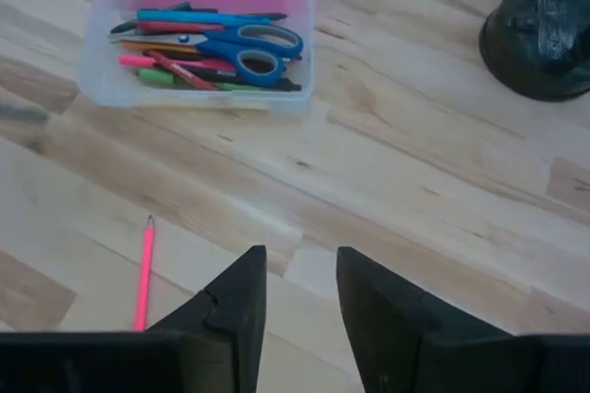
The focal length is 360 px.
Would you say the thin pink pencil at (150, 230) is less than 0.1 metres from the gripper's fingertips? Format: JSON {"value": false}
